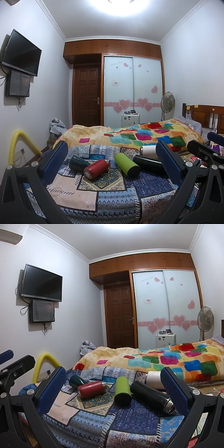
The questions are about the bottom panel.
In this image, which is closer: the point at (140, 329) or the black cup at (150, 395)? the black cup at (150, 395)
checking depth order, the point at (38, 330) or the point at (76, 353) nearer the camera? the point at (38, 330)
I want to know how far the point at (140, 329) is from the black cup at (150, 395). 2.09 m
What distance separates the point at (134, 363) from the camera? 0.82 m
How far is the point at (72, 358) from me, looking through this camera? 1.91 m
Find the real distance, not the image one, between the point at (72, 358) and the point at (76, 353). 0.15 m
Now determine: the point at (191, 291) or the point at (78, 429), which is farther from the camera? the point at (191, 291)
